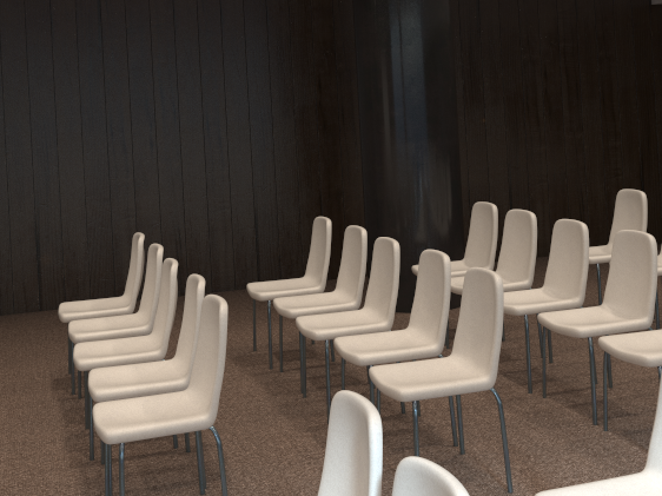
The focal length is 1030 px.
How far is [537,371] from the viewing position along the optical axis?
6394 mm

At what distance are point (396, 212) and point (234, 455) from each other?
10.8 feet

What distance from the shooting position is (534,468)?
16.0ft

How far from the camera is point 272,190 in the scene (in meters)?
9.47

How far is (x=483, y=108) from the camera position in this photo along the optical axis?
32.8 feet

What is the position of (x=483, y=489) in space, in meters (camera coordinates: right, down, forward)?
(0.65, 1.01, 4.65)

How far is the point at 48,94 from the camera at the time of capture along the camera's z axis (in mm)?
8747

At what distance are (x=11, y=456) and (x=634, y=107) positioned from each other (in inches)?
291

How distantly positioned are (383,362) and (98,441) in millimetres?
1583

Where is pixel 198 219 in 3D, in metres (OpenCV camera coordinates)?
(-1.19, -0.26, 9.30)

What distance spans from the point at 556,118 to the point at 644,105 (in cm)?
102

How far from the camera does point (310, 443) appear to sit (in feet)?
17.5

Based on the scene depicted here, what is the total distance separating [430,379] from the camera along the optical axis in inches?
184

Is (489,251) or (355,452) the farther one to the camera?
(489,251)

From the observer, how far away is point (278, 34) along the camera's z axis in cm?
929

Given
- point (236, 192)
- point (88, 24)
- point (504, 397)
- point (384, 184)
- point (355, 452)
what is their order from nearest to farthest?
point (355, 452) < point (504, 397) < point (384, 184) < point (88, 24) < point (236, 192)

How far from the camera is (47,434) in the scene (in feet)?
18.6

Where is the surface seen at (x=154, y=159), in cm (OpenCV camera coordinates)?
(-156, -78, 910)

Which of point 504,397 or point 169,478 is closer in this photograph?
point 169,478

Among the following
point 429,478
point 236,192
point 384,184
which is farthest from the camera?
point 236,192

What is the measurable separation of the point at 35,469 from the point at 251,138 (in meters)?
4.72

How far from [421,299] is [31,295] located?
460 centimetres

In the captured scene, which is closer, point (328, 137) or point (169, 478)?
point (169, 478)
